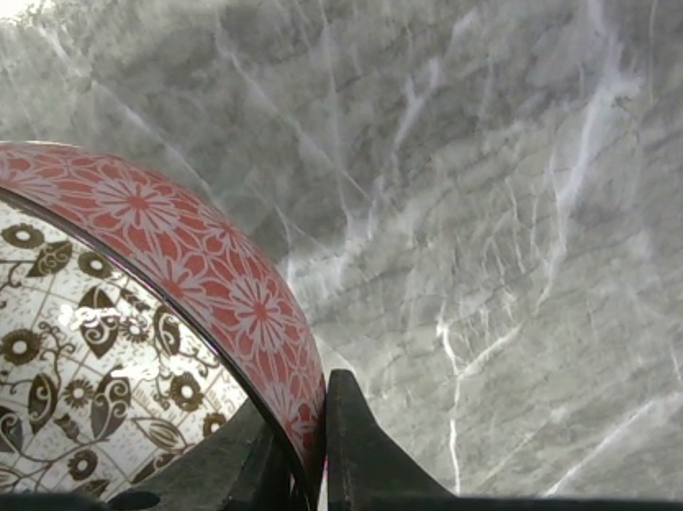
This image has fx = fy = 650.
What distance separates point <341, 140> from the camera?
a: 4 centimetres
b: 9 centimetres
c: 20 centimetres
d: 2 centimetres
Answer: c
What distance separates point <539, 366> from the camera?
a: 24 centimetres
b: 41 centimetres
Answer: a
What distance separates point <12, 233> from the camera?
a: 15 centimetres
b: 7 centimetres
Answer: a
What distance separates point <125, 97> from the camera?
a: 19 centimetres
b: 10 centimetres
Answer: a
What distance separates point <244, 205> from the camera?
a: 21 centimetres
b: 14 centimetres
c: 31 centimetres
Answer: a
